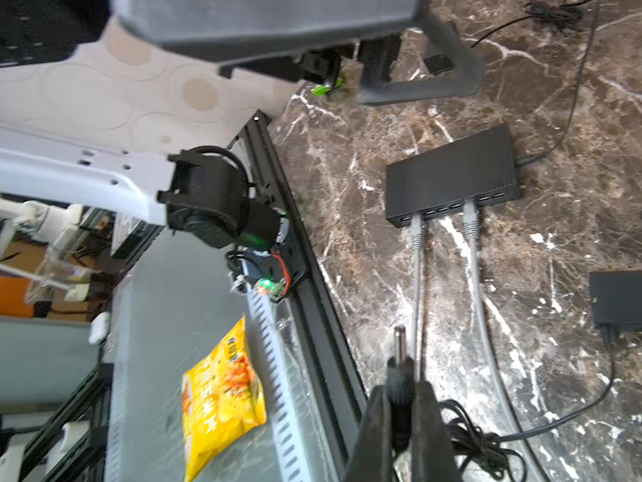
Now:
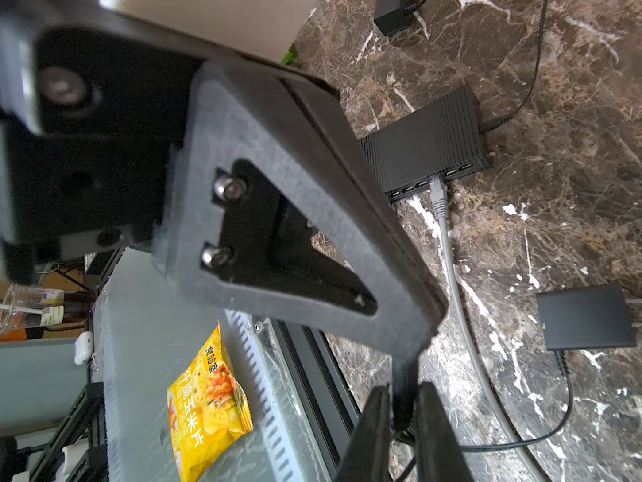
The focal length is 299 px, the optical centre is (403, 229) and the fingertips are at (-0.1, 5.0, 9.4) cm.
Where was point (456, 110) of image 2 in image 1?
[493, 144]
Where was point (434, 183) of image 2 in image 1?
[467, 206]
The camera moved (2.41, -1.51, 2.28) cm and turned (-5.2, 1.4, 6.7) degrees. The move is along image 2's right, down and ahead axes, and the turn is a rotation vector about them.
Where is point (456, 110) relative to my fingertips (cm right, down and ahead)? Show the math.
Match in image 1: (493, 144)
Lens distortion: small, but non-square pixels can throw off triangulation
Estimated depth ≈ 25.6 cm
Right of the camera ≈ 4.6 cm
Down from the camera ≈ -9.5 cm
From the fingertips = (right, down, depth) - fingertips = (4.6, -9.5, 25.6) - (-0.1, 5.0, 9.4) = (4.7, -14.5, 16.2) cm
Is that point where the fingertips would close? no
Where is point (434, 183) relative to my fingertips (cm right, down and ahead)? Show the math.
Match in image 1: (467, 206)
Lens distortion: small, but non-square pixels can throw off triangulation
Estimated depth ≈ 26.5 cm
Right of the camera ≈ 2.7 cm
Down from the camera ≈ -3.8 cm
From the fingertips = (right, down, depth) - fingertips = (2.7, -3.8, 26.5) - (-0.1, 5.0, 9.4) = (2.8, -8.8, 17.1) cm
Is that point where the fingertips would close? no
